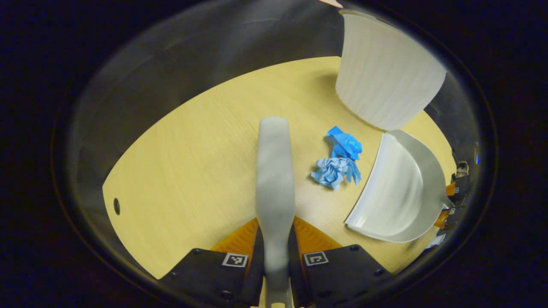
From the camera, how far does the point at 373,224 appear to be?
0.387 ft

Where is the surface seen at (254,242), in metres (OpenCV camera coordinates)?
(-0.016, 0.080, 0.090)

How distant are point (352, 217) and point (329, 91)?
24.9 centimetres

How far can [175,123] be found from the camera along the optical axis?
21.6 cm

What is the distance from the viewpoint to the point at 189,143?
18.8 centimetres

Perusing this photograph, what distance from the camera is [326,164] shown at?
0.483ft

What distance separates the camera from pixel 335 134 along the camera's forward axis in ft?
0.553

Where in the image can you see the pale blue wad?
(335, 172)

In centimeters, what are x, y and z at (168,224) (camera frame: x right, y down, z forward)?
(-15.1, 11.1, 12.9)

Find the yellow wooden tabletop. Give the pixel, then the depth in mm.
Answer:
(180, 163), 173 mm

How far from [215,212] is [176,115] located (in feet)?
0.794

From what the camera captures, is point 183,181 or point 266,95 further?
point 266,95

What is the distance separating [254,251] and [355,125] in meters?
0.225

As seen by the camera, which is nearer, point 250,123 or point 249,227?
point 249,227

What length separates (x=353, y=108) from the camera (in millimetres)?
191

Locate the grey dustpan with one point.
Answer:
[397, 192]

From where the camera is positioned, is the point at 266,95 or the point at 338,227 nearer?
the point at 338,227

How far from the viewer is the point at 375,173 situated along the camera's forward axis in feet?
0.500

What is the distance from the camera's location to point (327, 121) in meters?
0.191

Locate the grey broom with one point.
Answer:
(274, 171)

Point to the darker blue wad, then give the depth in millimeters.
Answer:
(346, 144), 148 millimeters

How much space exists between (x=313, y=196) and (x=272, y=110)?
155mm

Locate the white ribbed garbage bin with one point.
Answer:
(385, 72)
